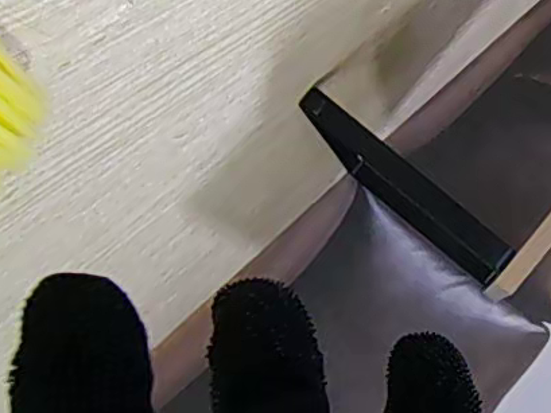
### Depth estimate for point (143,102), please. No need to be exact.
It's roughly 32 centimeters from the lens.

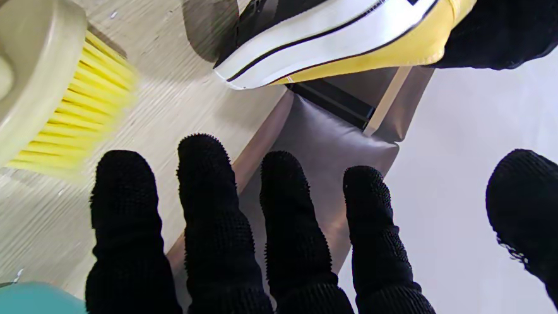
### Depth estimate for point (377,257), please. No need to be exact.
It's roughly 11 centimeters from the lens.

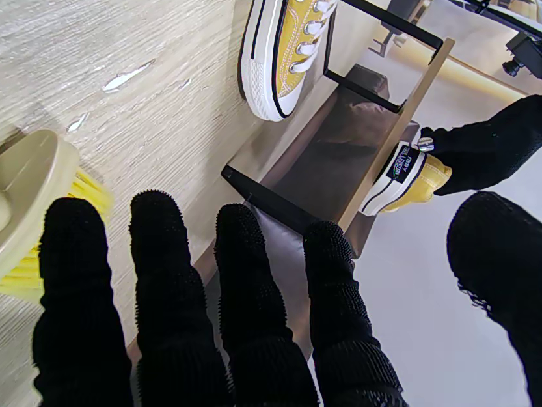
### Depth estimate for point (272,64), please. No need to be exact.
It's roughly 31 centimeters from the lens.

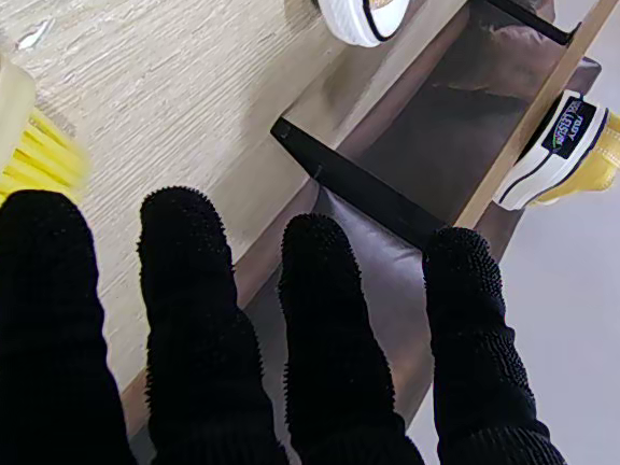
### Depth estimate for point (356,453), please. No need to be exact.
It's roughly 10 centimeters from the lens.

